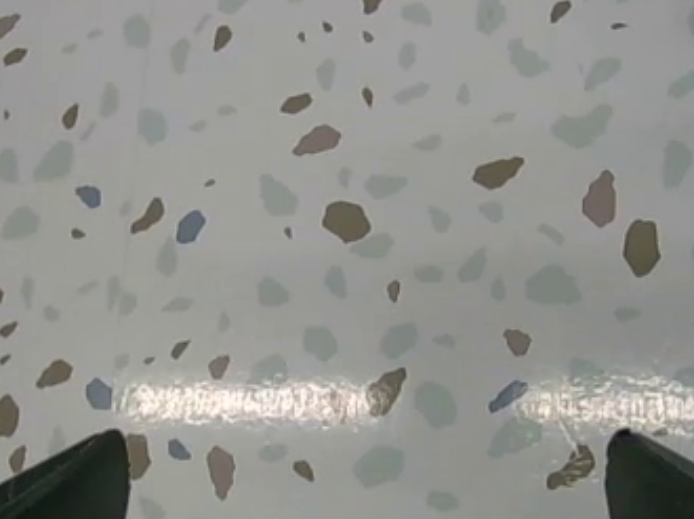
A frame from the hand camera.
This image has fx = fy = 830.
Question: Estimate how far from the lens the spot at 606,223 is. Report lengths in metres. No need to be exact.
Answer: 0.29 m

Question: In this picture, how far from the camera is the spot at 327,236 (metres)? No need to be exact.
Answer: 0.33 m

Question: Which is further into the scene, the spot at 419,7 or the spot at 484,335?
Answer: The spot at 419,7

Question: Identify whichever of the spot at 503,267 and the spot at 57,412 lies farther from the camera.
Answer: The spot at 57,412

